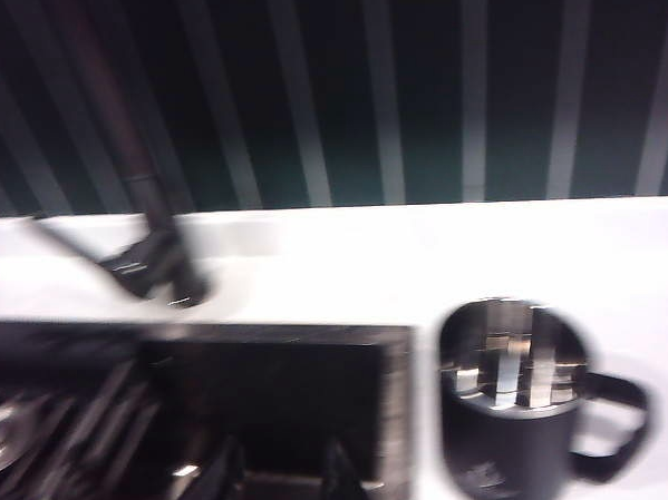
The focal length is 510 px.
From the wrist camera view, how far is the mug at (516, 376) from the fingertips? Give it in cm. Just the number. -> 21.4
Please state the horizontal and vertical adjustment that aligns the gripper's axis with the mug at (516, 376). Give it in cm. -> 10.6 right; 11.7 down
